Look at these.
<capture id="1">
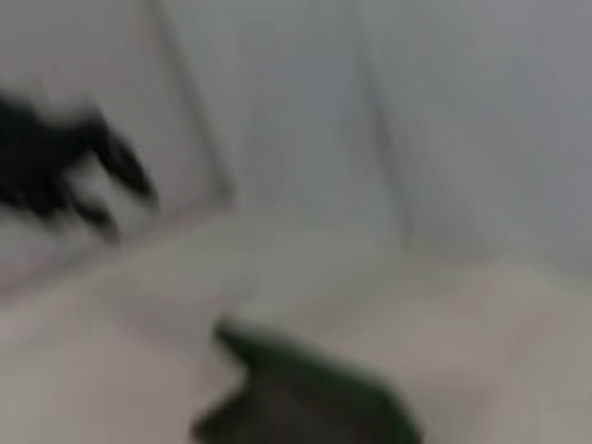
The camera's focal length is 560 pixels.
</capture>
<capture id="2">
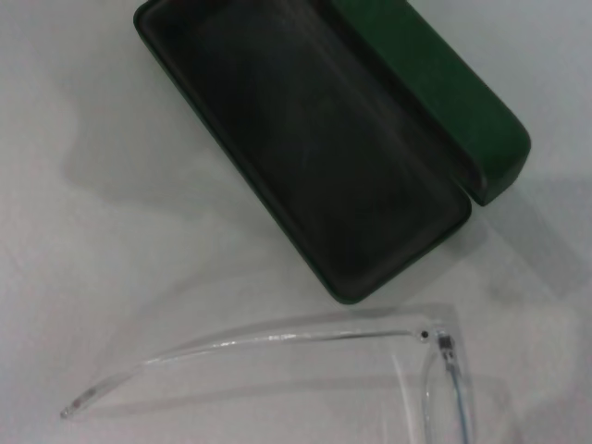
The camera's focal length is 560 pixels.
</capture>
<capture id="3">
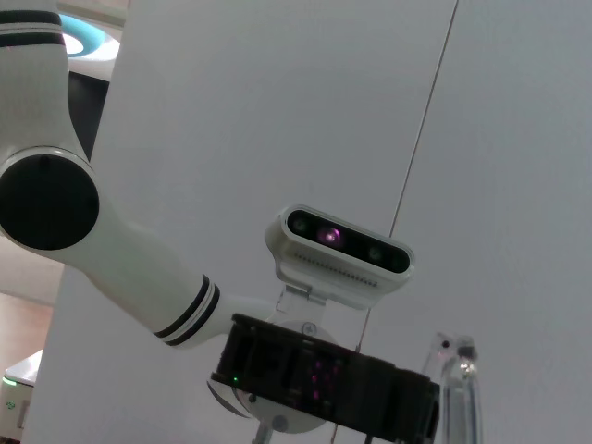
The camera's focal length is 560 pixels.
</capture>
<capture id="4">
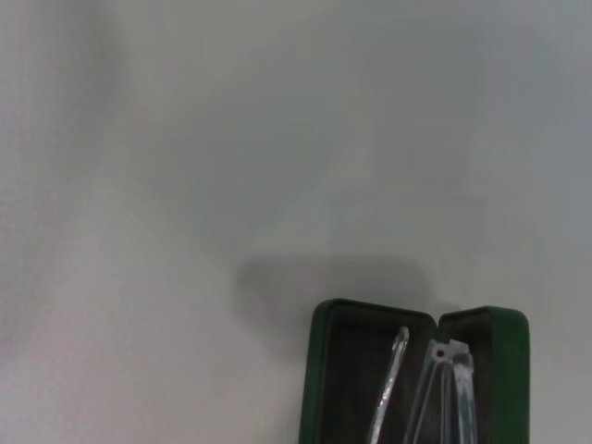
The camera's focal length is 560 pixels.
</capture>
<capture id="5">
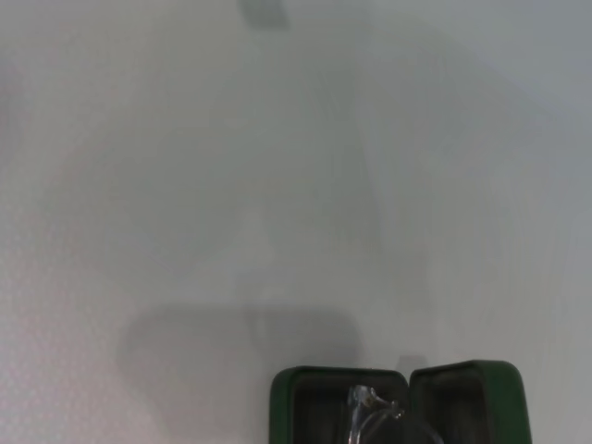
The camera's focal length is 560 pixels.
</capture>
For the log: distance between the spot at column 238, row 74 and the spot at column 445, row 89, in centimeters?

16cm

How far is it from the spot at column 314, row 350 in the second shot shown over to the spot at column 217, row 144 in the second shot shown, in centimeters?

10cm

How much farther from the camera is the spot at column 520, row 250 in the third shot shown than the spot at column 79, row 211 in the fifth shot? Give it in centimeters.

47cm

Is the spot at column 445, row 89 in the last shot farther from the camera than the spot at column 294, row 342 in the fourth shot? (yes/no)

Yes

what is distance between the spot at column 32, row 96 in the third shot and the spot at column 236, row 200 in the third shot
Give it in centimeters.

37cm

